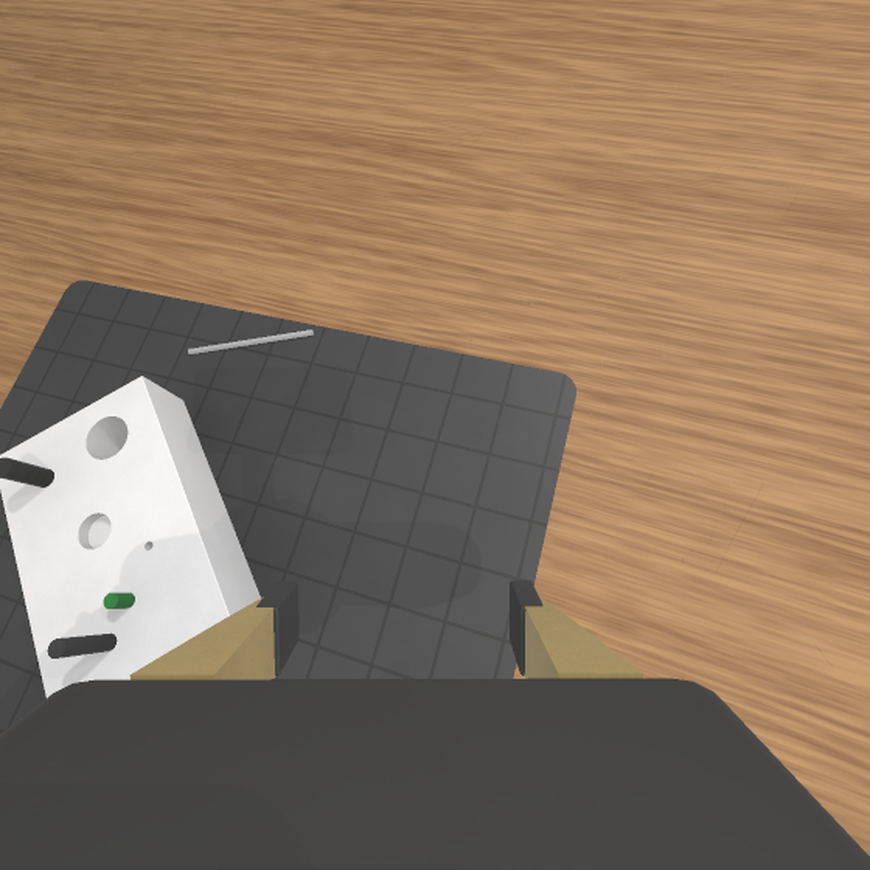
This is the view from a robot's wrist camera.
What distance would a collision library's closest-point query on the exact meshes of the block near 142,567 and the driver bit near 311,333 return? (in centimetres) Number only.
3

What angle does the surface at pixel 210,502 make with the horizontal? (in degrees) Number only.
90

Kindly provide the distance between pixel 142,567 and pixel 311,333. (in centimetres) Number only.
15

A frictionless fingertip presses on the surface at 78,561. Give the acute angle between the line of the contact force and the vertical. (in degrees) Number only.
0

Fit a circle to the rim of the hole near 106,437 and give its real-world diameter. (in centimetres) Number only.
2

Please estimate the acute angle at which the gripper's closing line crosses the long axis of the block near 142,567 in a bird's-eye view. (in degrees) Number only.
61

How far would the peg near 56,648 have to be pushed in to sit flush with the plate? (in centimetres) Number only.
3

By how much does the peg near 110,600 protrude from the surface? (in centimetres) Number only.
1

